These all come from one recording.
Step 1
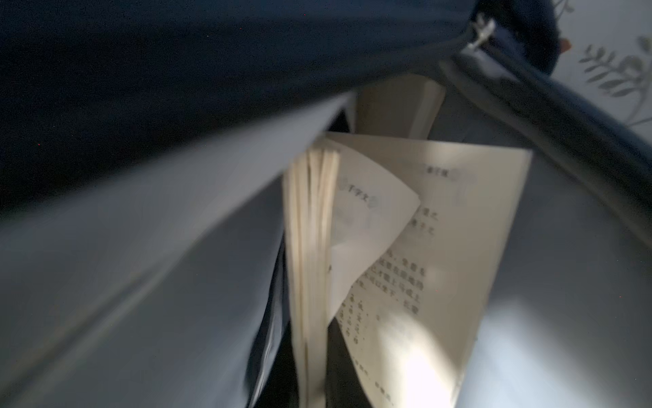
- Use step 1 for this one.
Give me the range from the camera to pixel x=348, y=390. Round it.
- 6 cm
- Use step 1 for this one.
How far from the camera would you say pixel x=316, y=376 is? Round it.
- 7 cm
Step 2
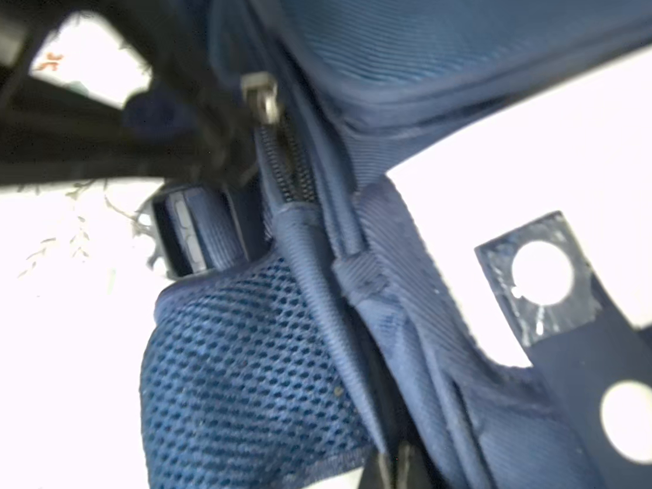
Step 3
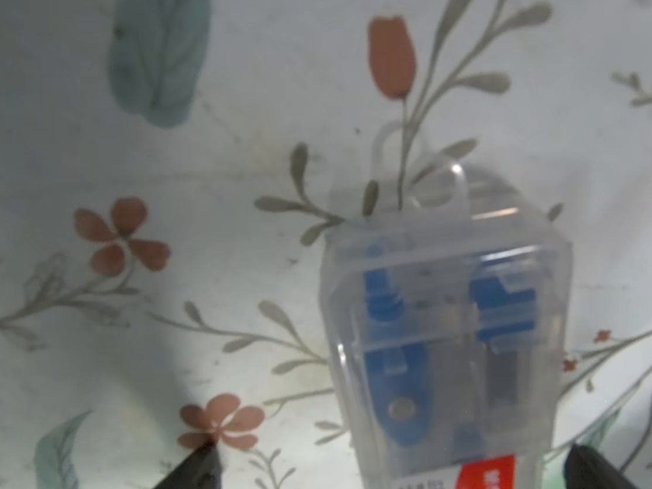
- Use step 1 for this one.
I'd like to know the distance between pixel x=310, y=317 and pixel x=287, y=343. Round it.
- 2 cm
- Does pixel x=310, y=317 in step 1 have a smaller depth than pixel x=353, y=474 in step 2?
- yes
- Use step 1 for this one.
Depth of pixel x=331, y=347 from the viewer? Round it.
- 7 cm
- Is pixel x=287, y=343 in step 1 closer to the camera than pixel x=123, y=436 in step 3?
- yes
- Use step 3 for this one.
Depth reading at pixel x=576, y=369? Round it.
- 9 cm
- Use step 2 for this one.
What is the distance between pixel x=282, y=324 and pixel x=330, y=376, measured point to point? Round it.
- 2 cm
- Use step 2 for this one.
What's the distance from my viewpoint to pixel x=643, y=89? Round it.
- 9 cm
